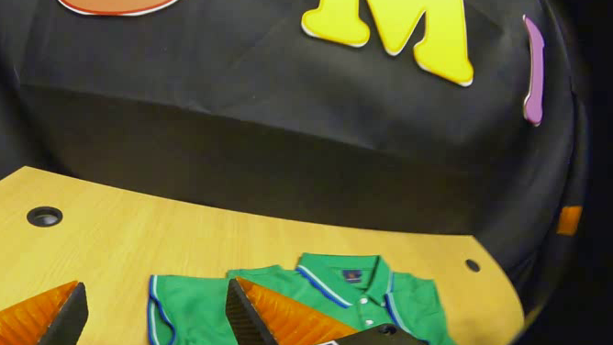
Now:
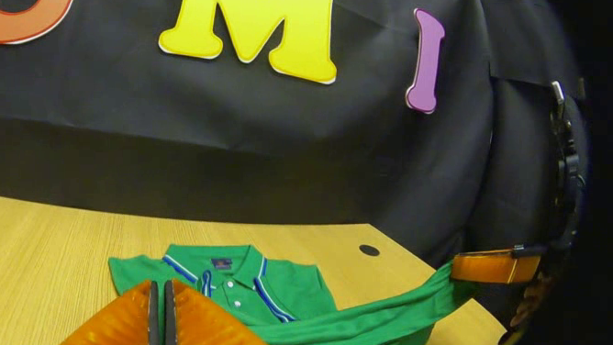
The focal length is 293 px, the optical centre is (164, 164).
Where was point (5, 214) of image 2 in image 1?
[117, 207]
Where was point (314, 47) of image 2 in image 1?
[453, 44]
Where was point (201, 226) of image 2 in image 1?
[329, 231]
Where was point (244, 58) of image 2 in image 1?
[391, 49]
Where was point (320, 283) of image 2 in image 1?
[437, 301]
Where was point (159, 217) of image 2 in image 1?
[283, 219]
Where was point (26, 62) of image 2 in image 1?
[146, 37]
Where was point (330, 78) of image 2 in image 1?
[468, 80]
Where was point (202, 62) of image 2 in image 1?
[348, 50]
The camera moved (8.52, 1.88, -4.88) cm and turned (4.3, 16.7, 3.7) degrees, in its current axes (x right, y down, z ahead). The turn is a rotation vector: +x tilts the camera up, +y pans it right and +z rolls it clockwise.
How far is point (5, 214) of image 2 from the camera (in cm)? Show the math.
Match in image 1: (117, 207)
Lens distortion: too large to triangulate
Depth by eye ≈ 44.8 cm
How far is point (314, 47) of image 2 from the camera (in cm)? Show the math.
Match in image 1: (453, 44)
Lens distortion: too large to triangulate
Depth by eye ≈ 46.4 cm
